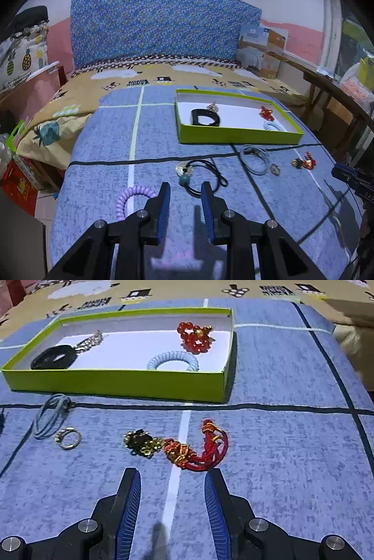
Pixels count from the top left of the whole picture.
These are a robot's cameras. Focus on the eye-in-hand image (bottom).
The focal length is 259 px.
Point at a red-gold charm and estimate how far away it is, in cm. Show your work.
Pixel: (190, 455)
Edges: (172, 462), (227, 434)
Size in pixels = sqrt((227 - 172)^2 + (462 - 434)^2) = 62 px
Real size ≈ 4.8 cm
Depth = focal length * real size / size in pixels = 259 * 4.8 / 62 = 20.1 cm
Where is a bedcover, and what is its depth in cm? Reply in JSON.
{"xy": [278, 466], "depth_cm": 17.3}
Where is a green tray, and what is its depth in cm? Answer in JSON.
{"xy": [114, 385], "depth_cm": 24.5}
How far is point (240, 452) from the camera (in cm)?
18.7
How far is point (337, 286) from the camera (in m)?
0.695
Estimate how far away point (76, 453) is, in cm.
20.8
